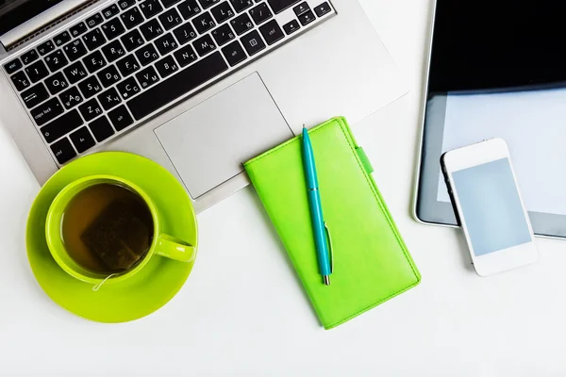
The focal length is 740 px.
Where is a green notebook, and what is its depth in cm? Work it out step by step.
Location: (344, 218)
Edge pixels: (293, 139), (376, 304)
Apparent size = sqrt((376 - 293)**2 + (304 - 139)**2) = 185 px
Actual size ~ 16.3 cm
Distance from the camera = focal length * actual size / apparent size = 740 * 16.3 / 185 = 65.2 cm
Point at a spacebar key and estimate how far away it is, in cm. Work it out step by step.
Location: (176, 86)
Edge pixels: (131, 111), (224, 59)
Apparent size = sqrt((224 - 131)**2 + (111 - 59)**2) = 107 px
Actual size ~ 9.2 cm
Distance from the camera = focal length * actual size / apparent size = 740 * 9.2 / 107 = 63.6 cm
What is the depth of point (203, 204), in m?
0.648
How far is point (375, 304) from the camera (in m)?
0.656
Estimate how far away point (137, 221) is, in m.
0.624
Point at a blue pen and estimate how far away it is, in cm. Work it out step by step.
Location: (316, 209)
Edge pixels: (303, 126), (327, 285)
Apparent size = sqrt((327 - 303)**2 + (285 - 126)**2) = 161 px
Actual size ~ 13.9 cm
Distance from the camera = focal length * actual size / apparent size = 740 * 13.9 / 161 = 63.9 cm
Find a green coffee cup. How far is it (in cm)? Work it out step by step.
Location: (92, 277)
Edge pixels: (47, 221), (194, 253)
Apparent size = sqrt((194 - 47)**2 + (253 - 221)**2) = 150 px
Actual size ~ 12.1 cm
Distance from the camera = focal length * actual size / apparent size = 740 * 12.1 / 150 = 59.7 cm
